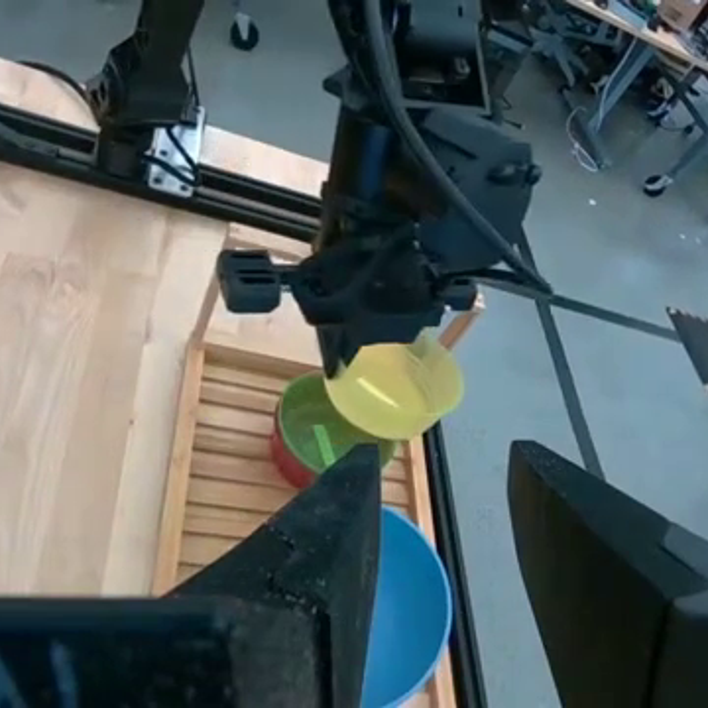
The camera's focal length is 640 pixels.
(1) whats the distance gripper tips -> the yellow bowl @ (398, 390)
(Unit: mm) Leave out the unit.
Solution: 432
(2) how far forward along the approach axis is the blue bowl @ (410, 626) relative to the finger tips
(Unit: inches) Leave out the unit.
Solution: 9.9
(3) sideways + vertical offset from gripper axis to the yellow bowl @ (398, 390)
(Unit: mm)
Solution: right by 4; down by 159
